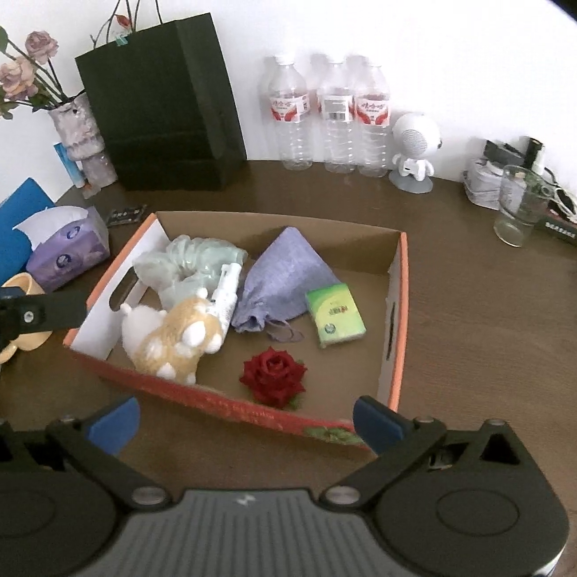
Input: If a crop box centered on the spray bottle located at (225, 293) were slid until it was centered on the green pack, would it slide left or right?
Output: Right
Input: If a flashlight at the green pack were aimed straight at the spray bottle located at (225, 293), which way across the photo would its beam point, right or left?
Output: Left
